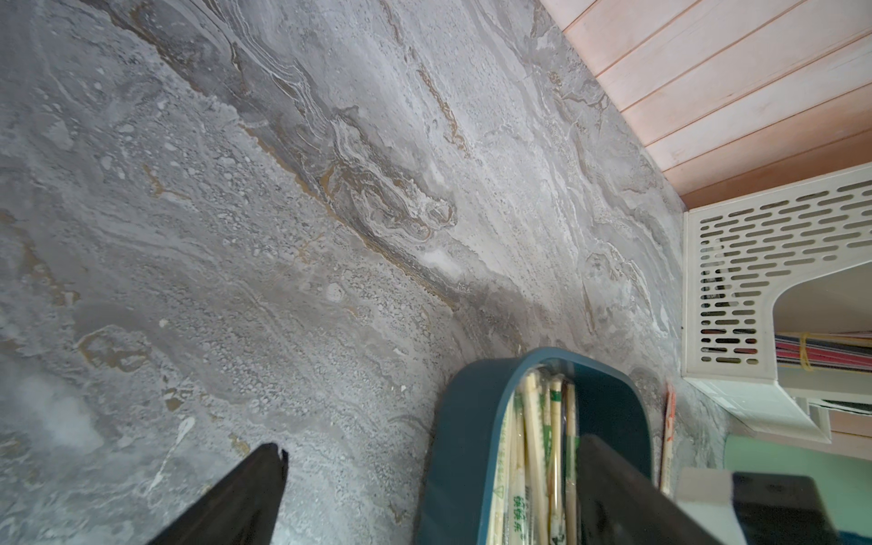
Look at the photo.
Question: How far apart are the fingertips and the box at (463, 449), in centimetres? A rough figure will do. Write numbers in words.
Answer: Seven centimetres

